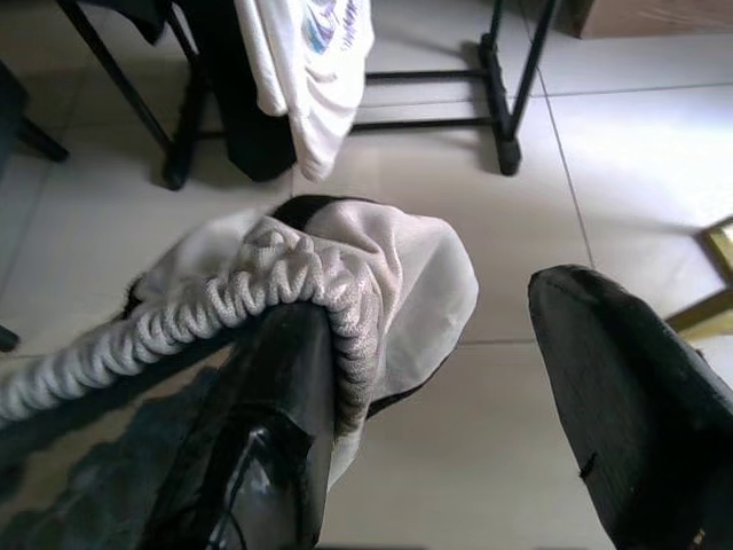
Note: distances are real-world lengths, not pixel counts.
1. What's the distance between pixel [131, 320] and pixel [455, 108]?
998 millimeters
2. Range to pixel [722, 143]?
899 millimeters
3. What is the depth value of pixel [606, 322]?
70 millimeters
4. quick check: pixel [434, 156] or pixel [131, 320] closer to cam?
pixel [131, 320]
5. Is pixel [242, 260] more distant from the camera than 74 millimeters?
yep
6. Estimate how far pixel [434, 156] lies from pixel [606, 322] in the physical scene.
891 millimeters
